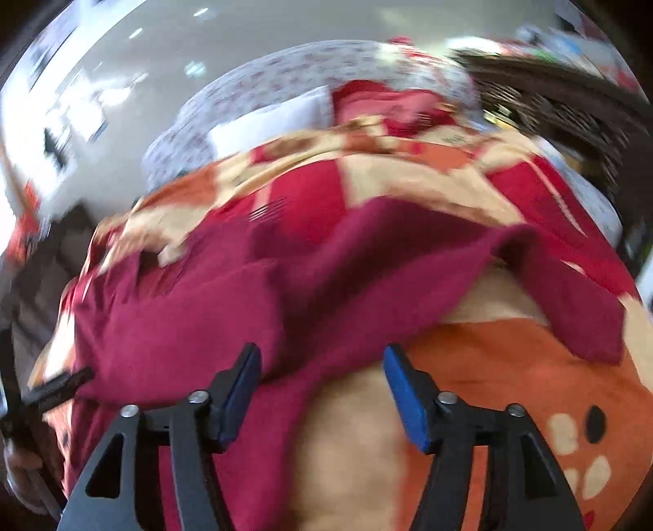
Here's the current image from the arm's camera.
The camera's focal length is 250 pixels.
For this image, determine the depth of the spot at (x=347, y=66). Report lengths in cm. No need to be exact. 59 cm
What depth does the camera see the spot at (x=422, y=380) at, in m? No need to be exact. 0.08 m
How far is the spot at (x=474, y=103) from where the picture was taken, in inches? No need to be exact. 24 in
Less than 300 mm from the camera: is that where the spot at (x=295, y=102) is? No
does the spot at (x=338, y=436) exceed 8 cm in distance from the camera Yes
